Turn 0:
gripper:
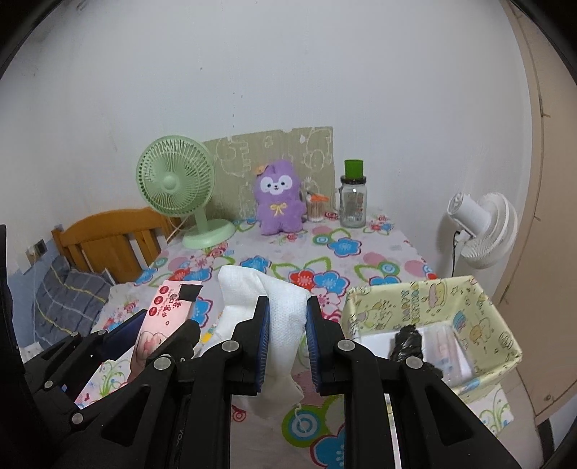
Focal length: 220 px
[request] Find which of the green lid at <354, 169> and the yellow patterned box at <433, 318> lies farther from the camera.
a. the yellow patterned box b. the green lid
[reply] b
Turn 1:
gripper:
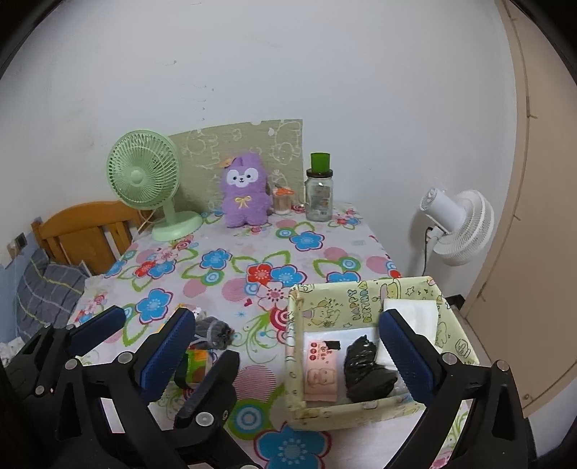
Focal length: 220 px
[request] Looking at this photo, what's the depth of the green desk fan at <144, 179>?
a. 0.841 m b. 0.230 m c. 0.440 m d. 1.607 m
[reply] c
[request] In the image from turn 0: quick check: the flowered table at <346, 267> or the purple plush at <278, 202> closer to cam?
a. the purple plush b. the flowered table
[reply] b
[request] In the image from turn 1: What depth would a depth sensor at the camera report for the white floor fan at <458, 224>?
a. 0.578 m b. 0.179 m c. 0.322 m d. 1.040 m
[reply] a
